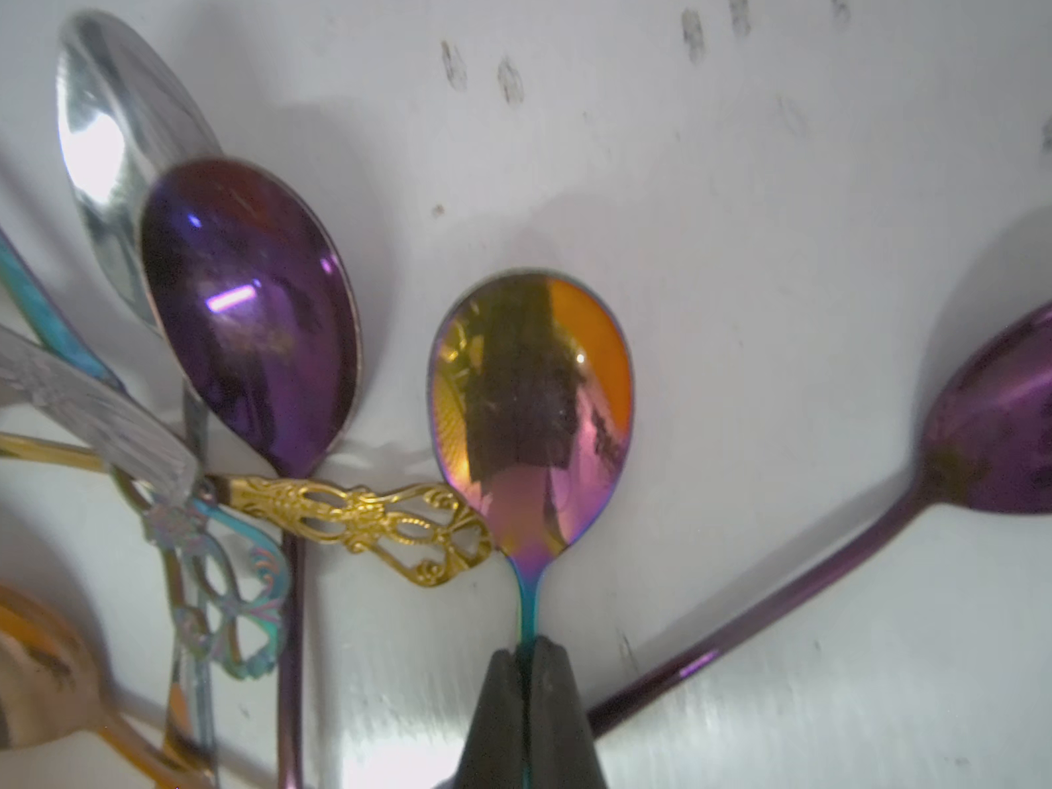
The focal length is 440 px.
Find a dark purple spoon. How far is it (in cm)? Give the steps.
Pixel: (245, 273)
Edge pixels: (176, 356), (344, 269)
Apparent size = sqrt((344 - 176)^2 + (356 - 269)^2) = 189 px
Physical size: about 3.4 cm
Distance from the camera = focal length * physical size / apparent size = 440 * 3.4 / 189 = 7.9 cm
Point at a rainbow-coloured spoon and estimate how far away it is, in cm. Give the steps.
Pixel: (528, 362)
Edge pixels: (442, 471), (627, 450)
Apparent size = sqrt((627 - 442)^2 + (471 - 450)^2) = 186 px
Physical size: about 3.5 cm
Distance from the camera = focal length * physical size / apparent size = 440 * 3.5 / 186 = 8.3 cm
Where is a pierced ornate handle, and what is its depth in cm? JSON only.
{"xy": [329, 514], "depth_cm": 9.3}
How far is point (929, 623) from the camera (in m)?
0.095
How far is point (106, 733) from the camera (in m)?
0.097
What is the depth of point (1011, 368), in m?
0.087
